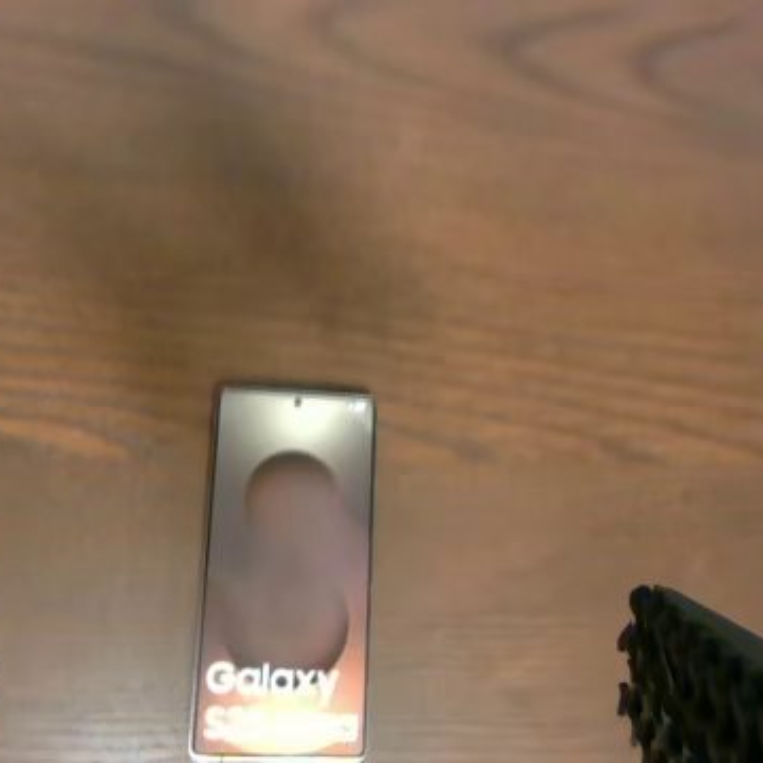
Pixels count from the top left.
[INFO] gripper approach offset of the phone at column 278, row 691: 14.2 cm
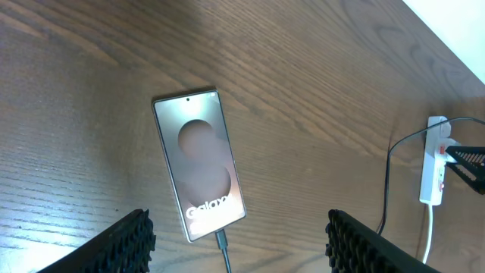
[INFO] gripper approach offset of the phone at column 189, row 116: 18.5 cm
